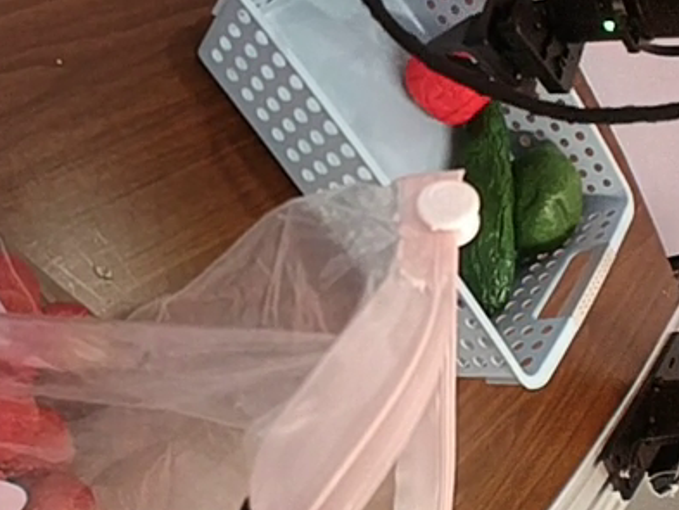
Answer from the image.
1. Tell me which of the spot at <268, 206> and the spot at <529, 210> is more distant from the lens.
The spot at <529, 210>
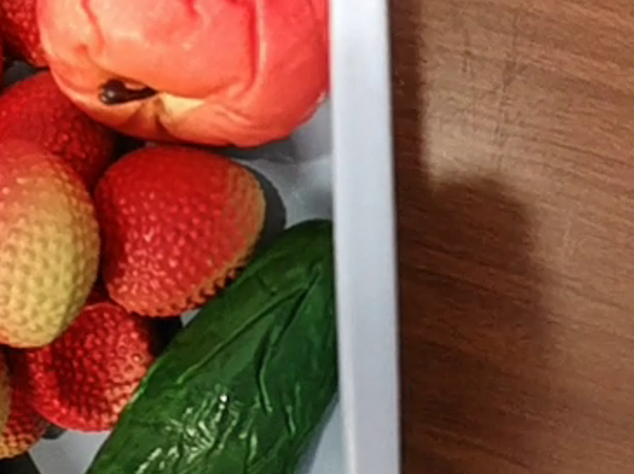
2. Tell me which of the spot at <314, 289> and the spot at <297, 179> is more distant from the lens.
The spot at <297, 179>
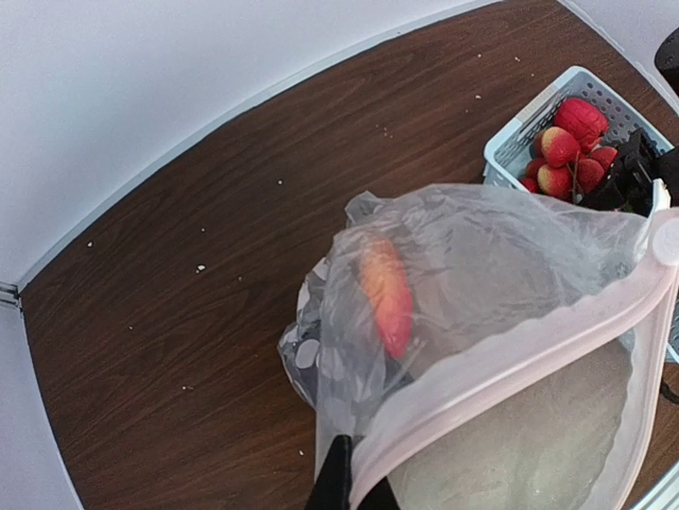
3. Tell me which of the spot at <246, 260> and the spot at <369, 41> is more distant from the lens.
The spot at <369, 41>
